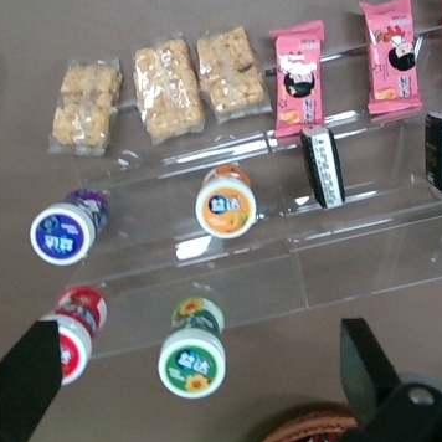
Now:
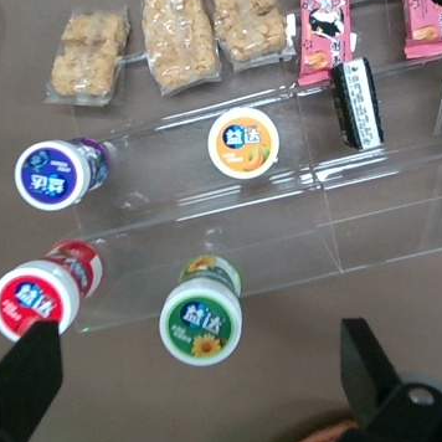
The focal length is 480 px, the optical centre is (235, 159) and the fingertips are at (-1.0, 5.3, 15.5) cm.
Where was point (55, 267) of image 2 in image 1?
[71, 321]
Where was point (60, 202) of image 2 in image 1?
[70, 258]
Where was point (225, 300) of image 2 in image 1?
[211, 347]
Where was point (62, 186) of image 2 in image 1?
[72, 245]
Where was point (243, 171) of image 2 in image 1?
[226, 233]
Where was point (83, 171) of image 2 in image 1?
[89, 230]
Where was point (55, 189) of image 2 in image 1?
[65, 247]
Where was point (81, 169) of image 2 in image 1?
[87, 229]
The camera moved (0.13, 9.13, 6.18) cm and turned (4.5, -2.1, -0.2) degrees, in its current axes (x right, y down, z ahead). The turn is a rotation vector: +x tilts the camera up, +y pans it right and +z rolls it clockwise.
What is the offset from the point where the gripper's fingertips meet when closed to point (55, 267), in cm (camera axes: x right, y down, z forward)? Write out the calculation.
In image 1: (71, 321)
Lens distortion: small
Without the rotation = (71, 321) rotated by (-4.5, 2.1, 0.2) degrees = (85, 361)
Disparity in y = 361 - 267 = 94 px
Pixels from centre = 361 - 159 = 202 px
Depth = (focal length * move down - pixels from centre * move ahead) / disparity = (480 * 9.13 - 202 * 6.18) / 94 = (4382.4 - 1248.36) / 94 = 3134.04 / 94 = 33.3 cm
Right of the camera = (x - centre x) * depth / focal length = (55 - 235) * 33.3 / 480 = -12.5 cm
Down from the camera = (y - centre y) * depth / focal length = (267 - 159) * 33.3 / 480 = 7.5 cm
Offset = (right, down, depth) - fingertips = (-12.5, 7.5, 33.3) - (-1.0, 5.3, 15.5) = (-11.5, 2.2, 17.8) cm
Between the fingers? no
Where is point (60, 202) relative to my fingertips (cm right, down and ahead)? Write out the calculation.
In image 1: (70, 258)
Lens distortion: small
Without the rotation = (70, 258) rotated by (-4.5, 2.1, 0.2) degrees = (86, 296)
Disparity in y = 296 - 202 = 94 px
Pixels from centre = 296 - 159 = 137 px
Depth = (focal length * move down - pixels from centre * move ahead) / disparity = (480 * 9.13 - 137 * 6.18) / 94 = (4382.4 - 846.66) / 94 = 3535.74 / 94 = 37.6 cm
Right of the camera = (x - centre x) * depth / focal length = (60 - 235) * 37.6 / 480 = -13.7 cm
Down from the camera = (y - centre y) * depth / focal length = (202 - 159) * 37.6 / 480 = 3.4 cm
Offset = (right, down, depth) - fingertips = (-13.7, 3.4, 37.6) - (-1.0, 5.3, 15.5) = (-12.7, -1.9, 22.1) cm
Between the fingers? no
